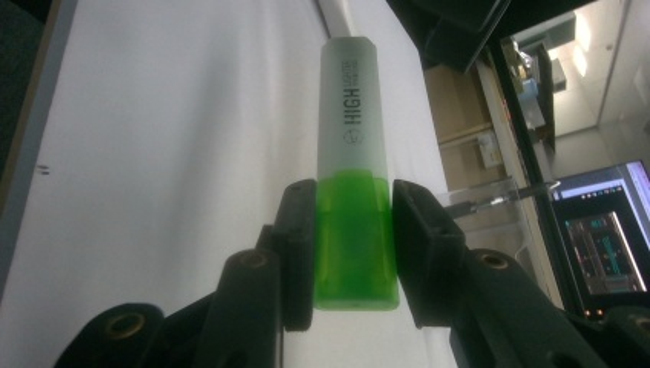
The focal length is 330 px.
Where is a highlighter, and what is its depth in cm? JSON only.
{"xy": [354, 279], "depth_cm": 7.8}
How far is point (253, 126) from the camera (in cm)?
17.9
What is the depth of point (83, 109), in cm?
11.0
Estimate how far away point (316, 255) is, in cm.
8.1
